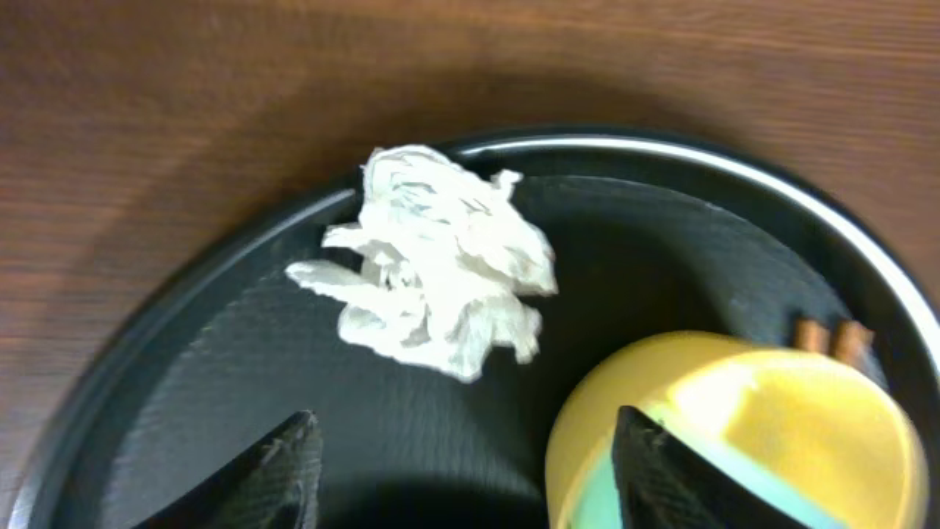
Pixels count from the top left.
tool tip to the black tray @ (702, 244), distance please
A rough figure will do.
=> I'd put it at 5 in.
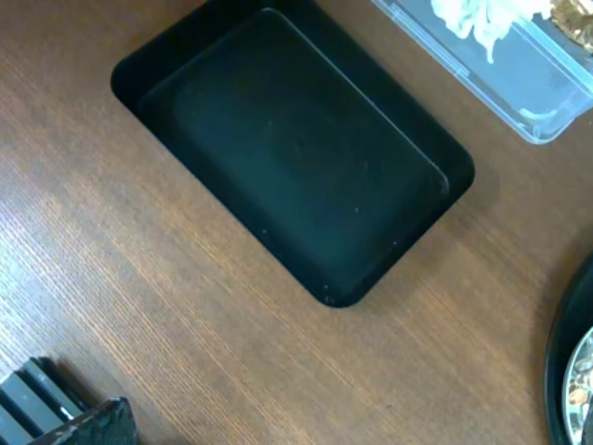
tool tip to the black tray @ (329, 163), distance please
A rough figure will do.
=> I'd put it at 14 in.
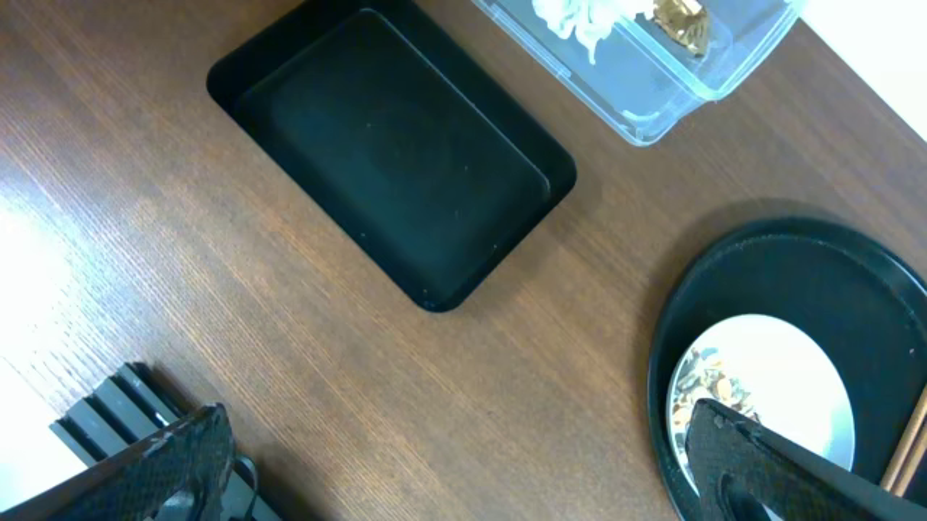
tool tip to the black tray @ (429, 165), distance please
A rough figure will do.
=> I'd put it at 14 in.
